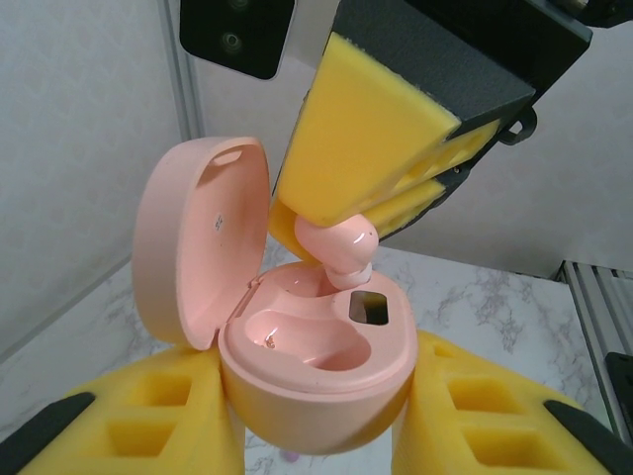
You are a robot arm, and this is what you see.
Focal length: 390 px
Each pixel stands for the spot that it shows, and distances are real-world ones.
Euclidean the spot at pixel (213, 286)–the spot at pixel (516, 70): 10.6 centimeters.
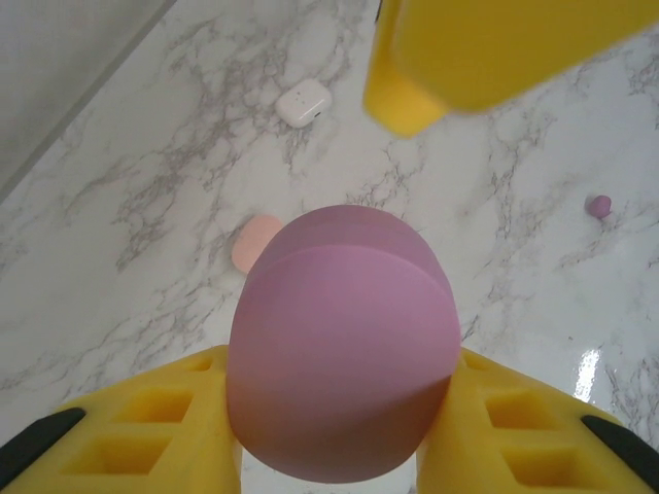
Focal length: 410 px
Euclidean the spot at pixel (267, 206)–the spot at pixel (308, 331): 35.7 centimeters.
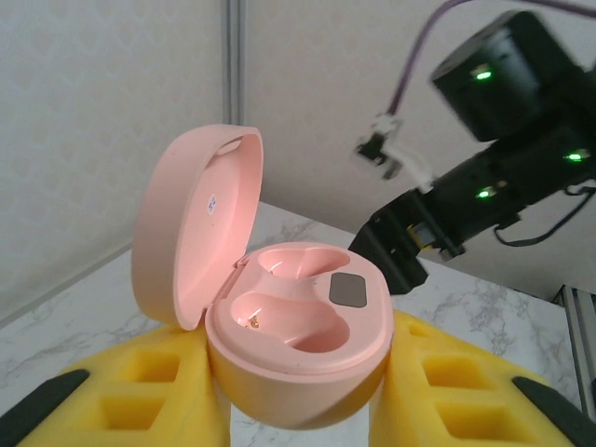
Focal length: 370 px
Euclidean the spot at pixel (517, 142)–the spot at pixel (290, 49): 56.8 centimeters.
